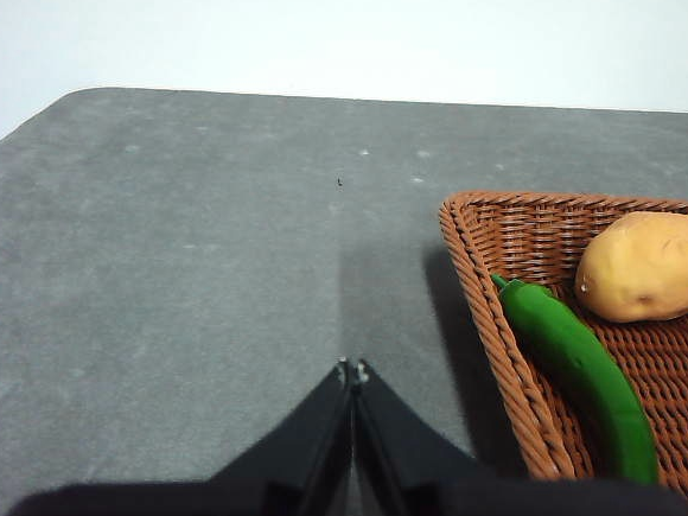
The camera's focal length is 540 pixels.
camera-to-pixel [390, 61] distance (cm)	71.2
nearer item, pixel [568, 260] vs pixel [513, 174]	pixel [568, 260]
pixel [4, 431] camera distance (cm)	25.3
pixel [489, 142] observed depth (cm)	62.1
pixel [613, 155] to pixel [552, 125] straight line (cm)	10.4
pixel [613, 155] z distance from camera (cm)	60.5
real distance pixel [513, 174] to pixel [489, 142] (cm)	9.2
